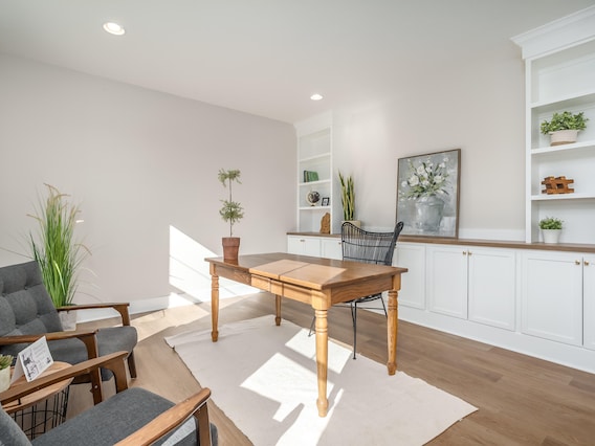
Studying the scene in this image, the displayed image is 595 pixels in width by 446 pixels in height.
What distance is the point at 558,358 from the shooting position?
253 cm

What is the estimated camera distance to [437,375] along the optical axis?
228 centimetres

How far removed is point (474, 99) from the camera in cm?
344

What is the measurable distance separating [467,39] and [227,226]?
3.34 meters

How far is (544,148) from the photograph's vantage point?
2.78 m

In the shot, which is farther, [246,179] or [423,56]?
[246,179]

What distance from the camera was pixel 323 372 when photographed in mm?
1766

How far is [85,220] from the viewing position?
11.3ft

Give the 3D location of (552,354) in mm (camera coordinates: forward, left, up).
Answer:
(2562, -1980, -1022)

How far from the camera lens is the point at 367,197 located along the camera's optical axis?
450 centimetres

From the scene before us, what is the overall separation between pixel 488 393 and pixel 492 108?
2.66m

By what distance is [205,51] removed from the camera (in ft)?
9.83

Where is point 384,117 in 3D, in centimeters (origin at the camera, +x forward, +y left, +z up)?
(427, -114, 137)

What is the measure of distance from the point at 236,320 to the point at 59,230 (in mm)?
1817

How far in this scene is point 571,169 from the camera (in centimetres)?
285

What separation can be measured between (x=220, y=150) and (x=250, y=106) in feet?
2.38

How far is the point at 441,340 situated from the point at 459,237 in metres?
1.18

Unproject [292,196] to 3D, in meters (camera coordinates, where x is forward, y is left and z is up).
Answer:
(5.23, 0.08, 0.43)

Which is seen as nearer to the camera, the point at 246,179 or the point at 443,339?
the point at 443,339

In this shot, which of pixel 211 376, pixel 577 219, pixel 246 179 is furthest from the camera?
pixel 246 179

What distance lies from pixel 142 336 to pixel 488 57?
421cm

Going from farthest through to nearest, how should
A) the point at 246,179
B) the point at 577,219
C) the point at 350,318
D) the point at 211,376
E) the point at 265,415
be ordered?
the point at 246,179
the point at 350,318
the point at 577,219
the point at 211,376
the point at 265,415

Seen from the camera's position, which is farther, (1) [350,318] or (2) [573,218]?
(1) [350,318]
